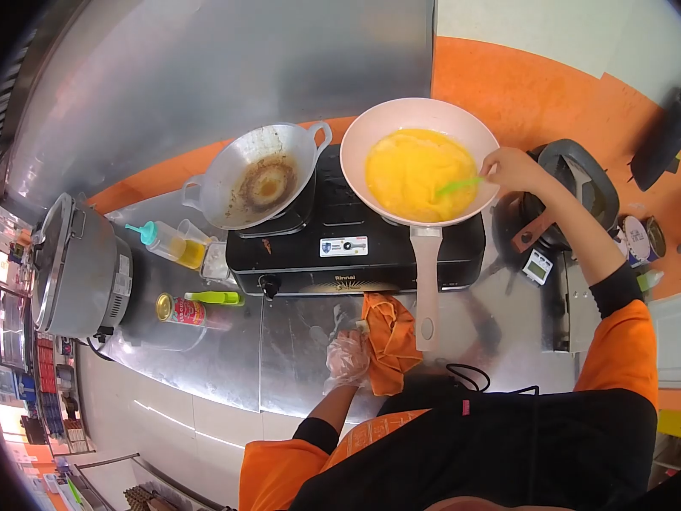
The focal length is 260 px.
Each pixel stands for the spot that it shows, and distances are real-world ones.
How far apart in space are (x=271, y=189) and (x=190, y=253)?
36.8 cm

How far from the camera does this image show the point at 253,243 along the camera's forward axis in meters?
0.578

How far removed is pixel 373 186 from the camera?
1.673 feet

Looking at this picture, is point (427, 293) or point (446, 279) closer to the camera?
point (427, 293)

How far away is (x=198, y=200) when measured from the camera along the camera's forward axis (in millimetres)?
523

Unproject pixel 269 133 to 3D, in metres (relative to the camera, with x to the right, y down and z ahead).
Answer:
(-0.176, -0.296, 0.577)

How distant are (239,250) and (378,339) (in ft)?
1.234

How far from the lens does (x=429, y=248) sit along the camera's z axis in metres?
0.388

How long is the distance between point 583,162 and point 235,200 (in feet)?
3.025

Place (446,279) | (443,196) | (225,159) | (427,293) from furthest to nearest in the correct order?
(225,159) > (446,279) > (443,196) > (427,293)

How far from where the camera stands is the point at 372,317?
571mm

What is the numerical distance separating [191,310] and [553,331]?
3.120 ft

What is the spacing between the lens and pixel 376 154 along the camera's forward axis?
20.80 inches

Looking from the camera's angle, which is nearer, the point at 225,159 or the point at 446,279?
the point at 446,279

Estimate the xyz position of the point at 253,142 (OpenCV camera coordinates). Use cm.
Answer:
(-22.1, -27.9, 58.7)

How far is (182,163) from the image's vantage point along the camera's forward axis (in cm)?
94.1

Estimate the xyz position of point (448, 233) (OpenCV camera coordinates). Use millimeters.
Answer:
(224, -48, 516)

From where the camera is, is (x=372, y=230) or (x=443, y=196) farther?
(x=372, y=230)

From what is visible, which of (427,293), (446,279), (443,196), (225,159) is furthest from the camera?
(225,159)

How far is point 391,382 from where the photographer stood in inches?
20.51

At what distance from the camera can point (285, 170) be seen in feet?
1.962

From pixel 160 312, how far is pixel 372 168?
0.635 meters

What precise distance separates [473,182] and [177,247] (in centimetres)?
76.2
